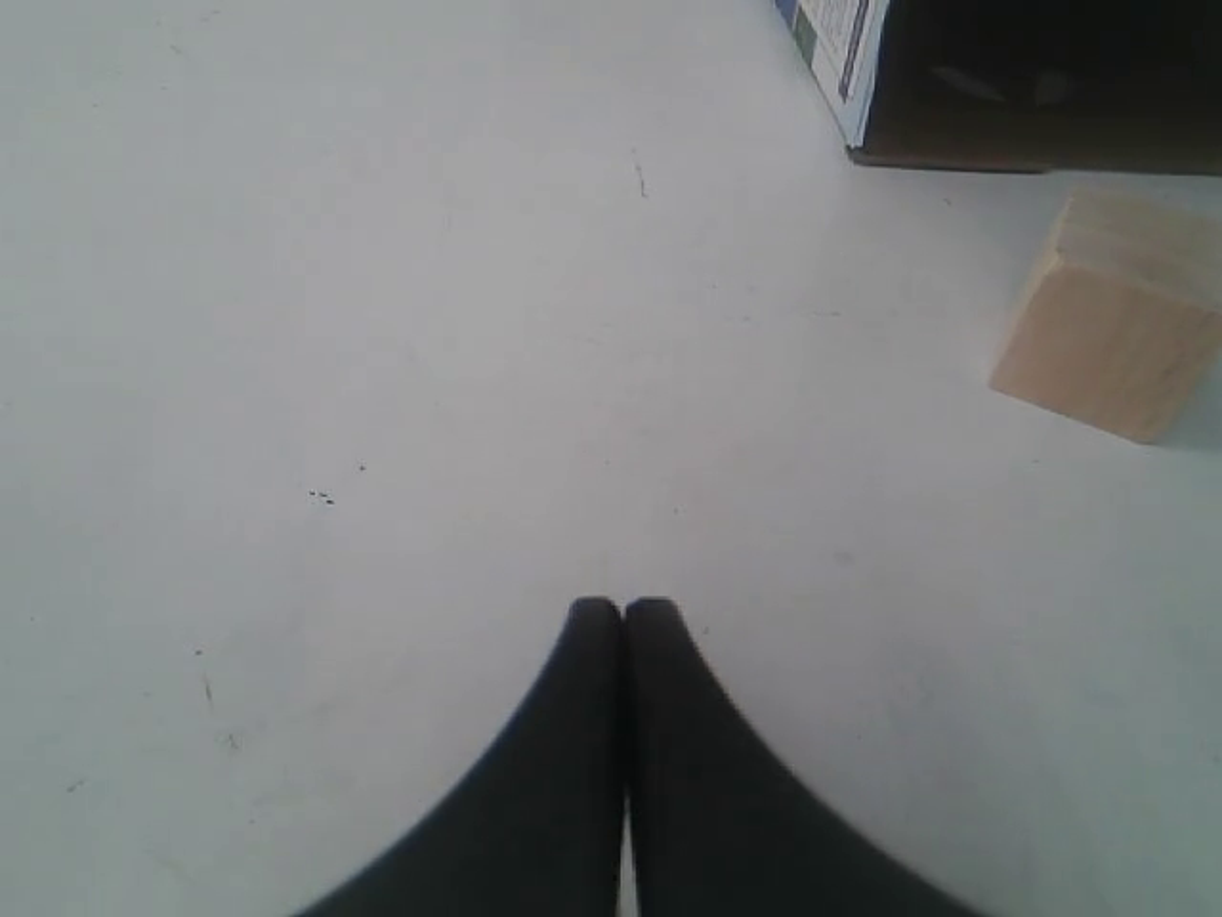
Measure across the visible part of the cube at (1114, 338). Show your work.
Real size ≈ 8.6 cm
Edge pixels: (1084, 423), (1165, 202)
Size in the image = sqrt((1165 - 1084)^2 + (423 - 202)^2) = 235 px
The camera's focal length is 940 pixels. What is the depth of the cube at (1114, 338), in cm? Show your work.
Depth = focal length * real size / size in the image = 940 * 8.6 / 235 = 34.4 cm
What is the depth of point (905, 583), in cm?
29.0
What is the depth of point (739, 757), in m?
0.080
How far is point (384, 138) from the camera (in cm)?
45.1
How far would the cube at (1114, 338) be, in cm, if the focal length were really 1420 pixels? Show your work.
Depth = focal length * real size / size in the image = 1420 * 8.6 / 235 = 52.0 cm
